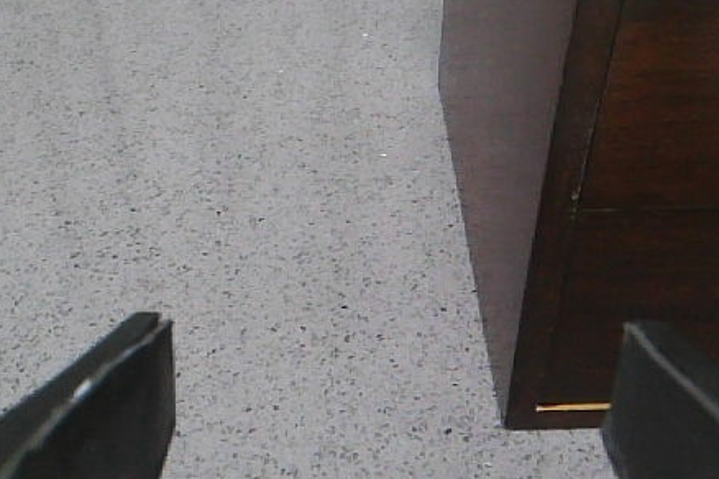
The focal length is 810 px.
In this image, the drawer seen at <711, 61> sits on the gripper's right.
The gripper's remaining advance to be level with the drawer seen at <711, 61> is 11.5 centimetres.
